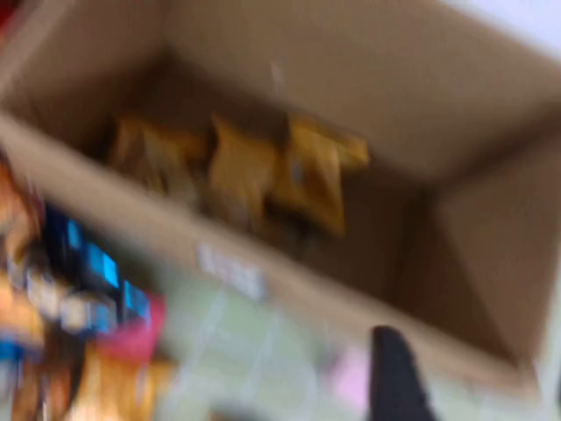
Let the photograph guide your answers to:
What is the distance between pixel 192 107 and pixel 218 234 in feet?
0.659

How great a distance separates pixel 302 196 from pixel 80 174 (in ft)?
0.650

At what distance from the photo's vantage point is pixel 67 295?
1.092 ft

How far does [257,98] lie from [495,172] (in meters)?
0.193

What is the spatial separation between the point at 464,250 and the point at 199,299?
0.662 ft

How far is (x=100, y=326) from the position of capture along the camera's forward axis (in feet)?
1.114

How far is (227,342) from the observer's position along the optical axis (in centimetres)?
41.7

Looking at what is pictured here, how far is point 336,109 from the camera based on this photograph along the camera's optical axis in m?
0.410

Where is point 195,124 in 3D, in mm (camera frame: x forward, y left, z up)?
(417, 62, 73)

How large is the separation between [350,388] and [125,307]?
0.587 ft

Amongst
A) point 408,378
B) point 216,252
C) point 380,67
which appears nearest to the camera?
point 408,378

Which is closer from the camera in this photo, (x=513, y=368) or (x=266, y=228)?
(x=513, y=368)

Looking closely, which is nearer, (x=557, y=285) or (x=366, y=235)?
(x=557, y=285)

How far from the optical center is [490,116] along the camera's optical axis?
1.134 feet

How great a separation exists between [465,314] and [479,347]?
2.9 cm

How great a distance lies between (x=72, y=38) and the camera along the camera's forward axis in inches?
10.36

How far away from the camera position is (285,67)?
388 mm

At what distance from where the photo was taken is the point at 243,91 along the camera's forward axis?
436mm

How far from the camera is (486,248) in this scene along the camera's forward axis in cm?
33.7

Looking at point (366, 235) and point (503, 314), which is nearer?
point (503, 314)

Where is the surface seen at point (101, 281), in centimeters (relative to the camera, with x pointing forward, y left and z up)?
(34.3, 11.1, -4.2)

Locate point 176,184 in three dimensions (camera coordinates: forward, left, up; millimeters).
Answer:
(360, 66, 22)

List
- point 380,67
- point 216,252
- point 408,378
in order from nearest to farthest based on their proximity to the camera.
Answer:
1. point 408,378
2. point 216,252
3. point 380,67
